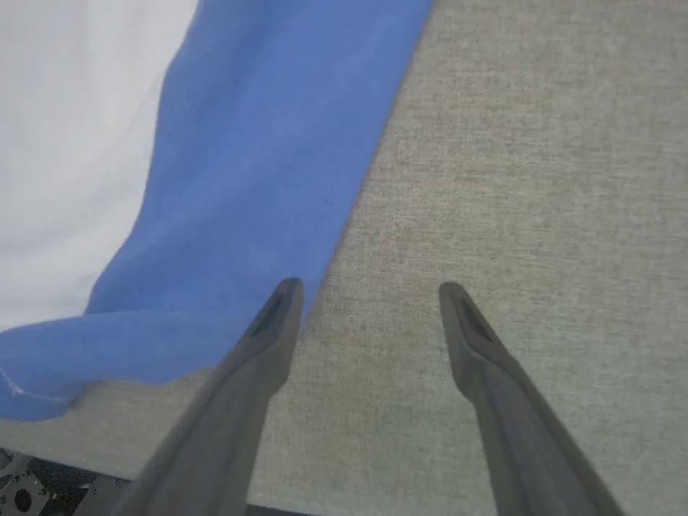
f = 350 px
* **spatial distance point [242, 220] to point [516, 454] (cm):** 12.0
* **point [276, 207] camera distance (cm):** 14.3
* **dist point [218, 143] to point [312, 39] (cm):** 5.5
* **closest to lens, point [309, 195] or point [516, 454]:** point [516, 454]
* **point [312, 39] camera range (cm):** 13.3
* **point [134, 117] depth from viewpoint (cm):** 14.9
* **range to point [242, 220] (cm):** 14.3
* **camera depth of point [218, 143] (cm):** 14.4
